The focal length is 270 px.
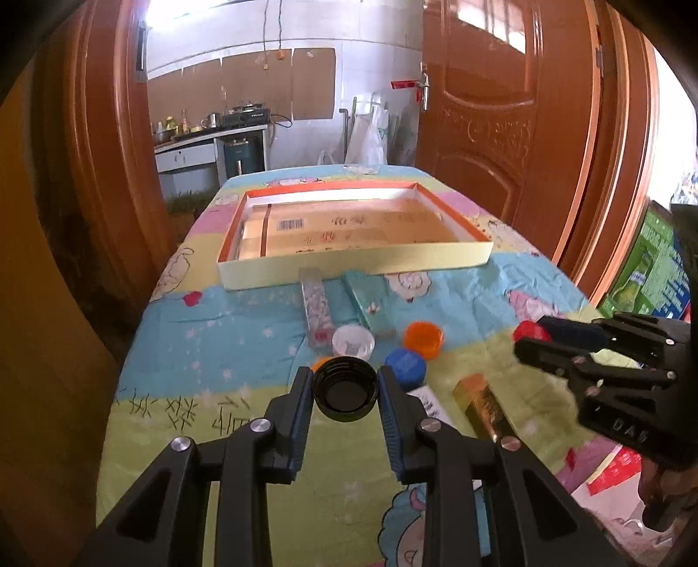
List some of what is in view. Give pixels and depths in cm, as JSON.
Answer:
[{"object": "tablecloth", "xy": [210, 349], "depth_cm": 18.8}, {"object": "shallow box", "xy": [358, 266], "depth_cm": 25.7}, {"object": "black cap", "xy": [346, 389], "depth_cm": 11.2}]

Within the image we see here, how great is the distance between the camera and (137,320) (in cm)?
21.5

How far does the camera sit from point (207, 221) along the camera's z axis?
1.208 ft

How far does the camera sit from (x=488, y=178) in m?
0.70

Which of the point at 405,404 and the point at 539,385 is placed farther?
the point at 539,385

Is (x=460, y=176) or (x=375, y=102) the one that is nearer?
(x=460, y=176)

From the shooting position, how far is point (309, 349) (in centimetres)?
19.7

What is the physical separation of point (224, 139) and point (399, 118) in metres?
1.20

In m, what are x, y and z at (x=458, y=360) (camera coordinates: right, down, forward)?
(0.085, 0.043, 0.188)

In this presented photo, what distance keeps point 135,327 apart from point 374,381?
0.811ft

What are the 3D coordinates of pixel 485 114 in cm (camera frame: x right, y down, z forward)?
(44.3, -60.5, 60.4)

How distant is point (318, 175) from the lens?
1.900 feet

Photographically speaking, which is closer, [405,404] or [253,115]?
[405,404]

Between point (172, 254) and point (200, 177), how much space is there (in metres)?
1.83

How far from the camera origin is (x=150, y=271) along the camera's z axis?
25.1cm

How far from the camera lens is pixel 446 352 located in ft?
0.64

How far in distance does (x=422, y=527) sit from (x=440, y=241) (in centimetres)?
31.2

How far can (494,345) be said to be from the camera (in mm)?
198
